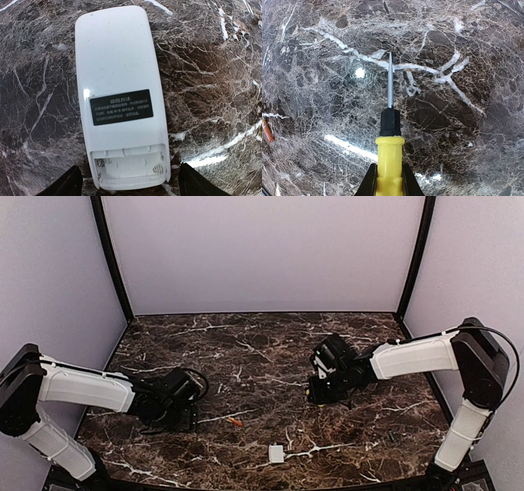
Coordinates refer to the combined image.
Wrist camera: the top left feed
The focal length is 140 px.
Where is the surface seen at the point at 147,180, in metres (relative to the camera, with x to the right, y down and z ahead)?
(0.014, 0.058, 0.087)

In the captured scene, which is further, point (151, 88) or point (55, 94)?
point (55, 94)

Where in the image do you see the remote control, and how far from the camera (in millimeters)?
[118,93], 84 millimeters

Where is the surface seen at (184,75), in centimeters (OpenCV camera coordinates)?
(4.3, -1.7, 10.0)

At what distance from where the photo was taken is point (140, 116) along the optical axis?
82 mm

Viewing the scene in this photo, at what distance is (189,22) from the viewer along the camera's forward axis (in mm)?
101

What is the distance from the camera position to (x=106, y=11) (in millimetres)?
87

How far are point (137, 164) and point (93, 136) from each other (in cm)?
3.8

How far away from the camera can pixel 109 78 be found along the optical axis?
0.08 meters

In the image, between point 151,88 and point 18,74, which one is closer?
point 151,88

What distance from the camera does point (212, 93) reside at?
0.322 feet

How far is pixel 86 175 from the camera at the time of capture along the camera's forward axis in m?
0.10

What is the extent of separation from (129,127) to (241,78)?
0.11 meters

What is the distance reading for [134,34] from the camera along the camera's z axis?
0.09 metres

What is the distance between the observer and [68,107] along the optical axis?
10.3 centimetres

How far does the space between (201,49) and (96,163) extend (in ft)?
0.39

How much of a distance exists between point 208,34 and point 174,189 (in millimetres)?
135
